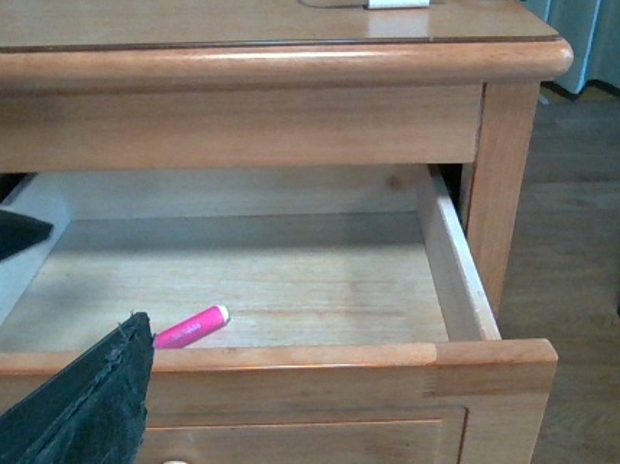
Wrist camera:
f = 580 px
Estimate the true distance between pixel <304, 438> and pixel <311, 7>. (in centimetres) 30.7 cm
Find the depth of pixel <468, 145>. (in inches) 15.7 in
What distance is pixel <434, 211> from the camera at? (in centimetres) 44.1 cm
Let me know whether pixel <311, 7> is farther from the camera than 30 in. no
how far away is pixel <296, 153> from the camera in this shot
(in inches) 15.9 in
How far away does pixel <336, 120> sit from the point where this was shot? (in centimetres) 38.7 cm
